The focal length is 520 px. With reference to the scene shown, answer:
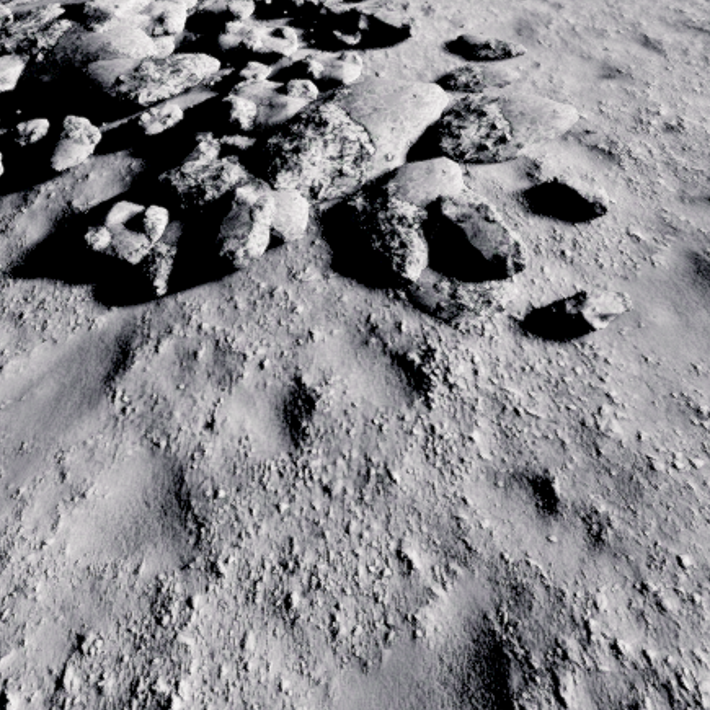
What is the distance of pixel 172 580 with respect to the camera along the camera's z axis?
3.94 m

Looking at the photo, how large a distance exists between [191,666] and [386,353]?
2681mm

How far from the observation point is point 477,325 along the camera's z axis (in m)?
4.94

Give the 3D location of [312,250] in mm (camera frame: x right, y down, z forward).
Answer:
(-466, -1172, 5657)

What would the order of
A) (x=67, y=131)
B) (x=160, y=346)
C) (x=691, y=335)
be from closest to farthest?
(x=691, y=335), (x=160, y=346), (x=67, y=131)

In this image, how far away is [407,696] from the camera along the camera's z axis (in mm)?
3386

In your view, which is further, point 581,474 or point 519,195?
point 519,195

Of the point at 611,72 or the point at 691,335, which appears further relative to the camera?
the point at 611,72

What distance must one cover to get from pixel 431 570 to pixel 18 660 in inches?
110

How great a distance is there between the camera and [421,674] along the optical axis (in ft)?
11.3

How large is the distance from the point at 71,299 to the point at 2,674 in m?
3.45

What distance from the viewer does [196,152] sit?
6.44 metres

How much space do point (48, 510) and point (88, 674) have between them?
128 cm

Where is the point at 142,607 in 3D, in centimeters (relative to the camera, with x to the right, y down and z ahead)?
(-146, 171, 386)

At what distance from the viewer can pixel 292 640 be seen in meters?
3.66

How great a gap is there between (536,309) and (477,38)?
5.54 metres

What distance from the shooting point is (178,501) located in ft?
14.0

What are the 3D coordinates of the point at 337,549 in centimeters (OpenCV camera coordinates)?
(-13, 137, 396)

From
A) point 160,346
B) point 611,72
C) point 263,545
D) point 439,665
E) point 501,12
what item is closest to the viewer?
point 439,665

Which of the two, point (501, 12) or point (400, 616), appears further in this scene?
point (501, 12)

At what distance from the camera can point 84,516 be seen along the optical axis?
4.27 meters

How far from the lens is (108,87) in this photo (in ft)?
24.0

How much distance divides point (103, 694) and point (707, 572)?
12.8ft
